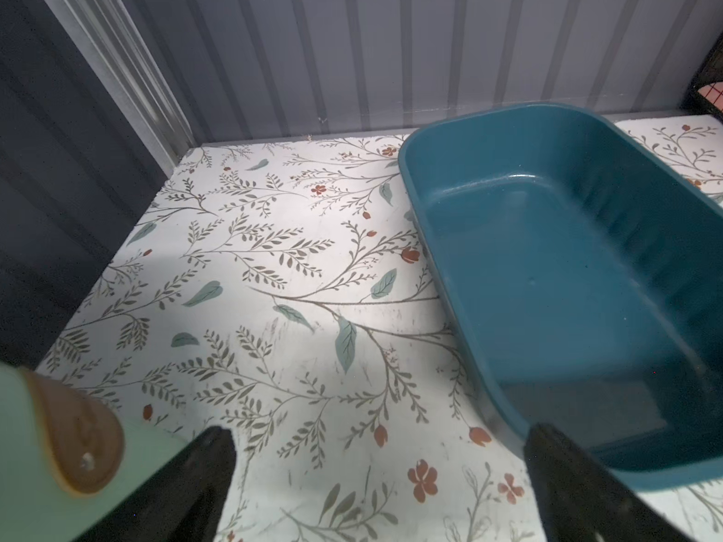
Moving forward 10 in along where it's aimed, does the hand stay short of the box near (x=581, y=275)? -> no
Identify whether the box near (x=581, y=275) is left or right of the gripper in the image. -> right
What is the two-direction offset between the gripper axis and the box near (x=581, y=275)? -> right 6.0 in / down 0.9 in
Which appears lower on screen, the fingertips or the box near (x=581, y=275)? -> the fingertips
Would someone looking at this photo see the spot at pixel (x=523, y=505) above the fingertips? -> no
